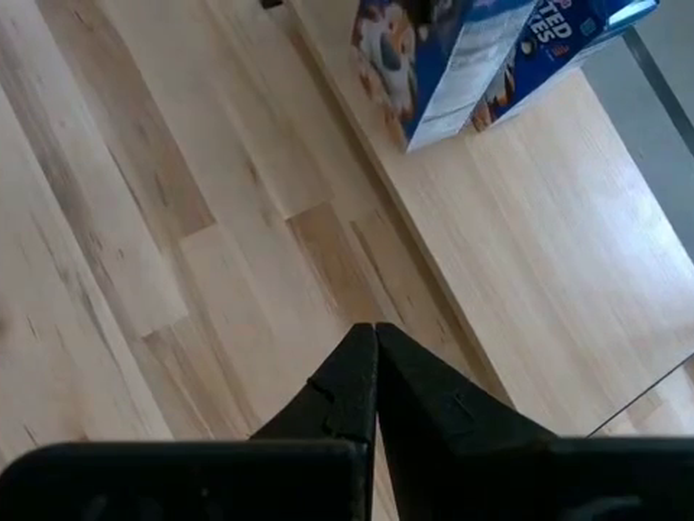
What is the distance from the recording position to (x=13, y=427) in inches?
11.00

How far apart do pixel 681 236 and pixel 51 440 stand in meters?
1.82

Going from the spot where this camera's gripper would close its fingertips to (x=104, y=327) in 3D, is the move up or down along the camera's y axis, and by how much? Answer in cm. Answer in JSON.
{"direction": "down", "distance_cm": 2.5}

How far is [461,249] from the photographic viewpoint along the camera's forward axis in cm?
32.8

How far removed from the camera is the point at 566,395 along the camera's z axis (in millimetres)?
327

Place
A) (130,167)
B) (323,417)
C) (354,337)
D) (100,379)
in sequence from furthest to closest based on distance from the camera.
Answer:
1. (130,167)
2. (100,379)
3. (354,337)
4. (323,417)

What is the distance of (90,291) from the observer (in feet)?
1.00

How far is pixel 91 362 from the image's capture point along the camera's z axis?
0.976 feet

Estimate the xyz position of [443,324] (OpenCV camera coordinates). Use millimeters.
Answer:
(74, 50, 363)

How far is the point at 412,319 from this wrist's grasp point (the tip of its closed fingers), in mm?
254

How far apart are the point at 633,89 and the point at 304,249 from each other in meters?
1.75

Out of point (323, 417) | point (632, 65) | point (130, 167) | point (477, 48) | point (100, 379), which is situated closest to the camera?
point (323, 417)

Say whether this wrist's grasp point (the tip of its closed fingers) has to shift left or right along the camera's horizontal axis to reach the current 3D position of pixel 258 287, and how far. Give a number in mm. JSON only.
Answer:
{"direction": "left", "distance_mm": 71}

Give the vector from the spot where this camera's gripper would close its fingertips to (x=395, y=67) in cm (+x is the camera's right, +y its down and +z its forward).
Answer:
(1.9, -12.6, 15.2)

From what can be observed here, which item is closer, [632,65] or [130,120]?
[130,120]

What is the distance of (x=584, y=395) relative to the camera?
331 mm

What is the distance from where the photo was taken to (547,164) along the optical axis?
0.36m

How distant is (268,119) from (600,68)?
65.47 inches

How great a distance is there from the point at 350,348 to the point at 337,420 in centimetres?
2.7

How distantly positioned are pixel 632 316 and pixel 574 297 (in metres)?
0.05

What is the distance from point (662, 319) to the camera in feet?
1.18

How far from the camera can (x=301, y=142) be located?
36.3cm

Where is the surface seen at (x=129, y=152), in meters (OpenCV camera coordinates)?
(-0.155, -0.077, 0.329)

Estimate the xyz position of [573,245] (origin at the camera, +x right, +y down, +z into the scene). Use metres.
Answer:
(0.167, -0.011, 0.352)

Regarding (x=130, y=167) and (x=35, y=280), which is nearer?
(x=35, y=280)

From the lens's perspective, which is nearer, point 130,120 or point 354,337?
point 354,337

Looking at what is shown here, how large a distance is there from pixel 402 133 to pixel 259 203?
0.374ft
